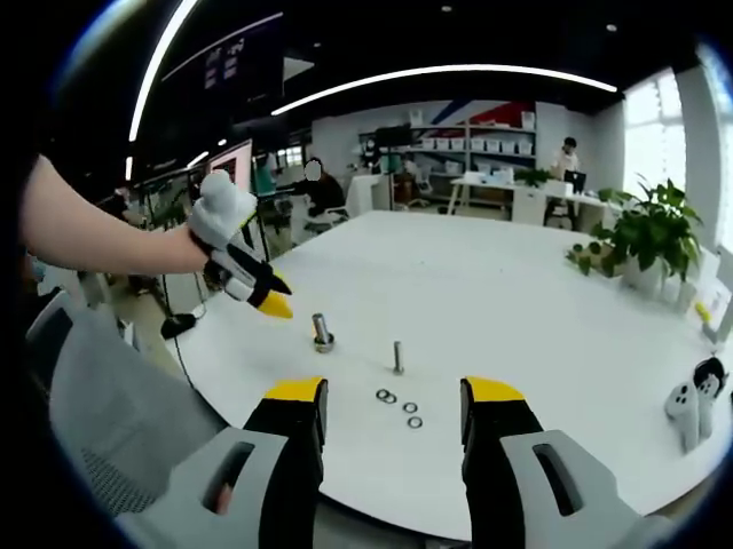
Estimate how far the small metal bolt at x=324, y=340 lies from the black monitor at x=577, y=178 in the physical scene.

370.6 cm

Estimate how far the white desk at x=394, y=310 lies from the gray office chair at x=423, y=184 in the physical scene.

477.5 cm

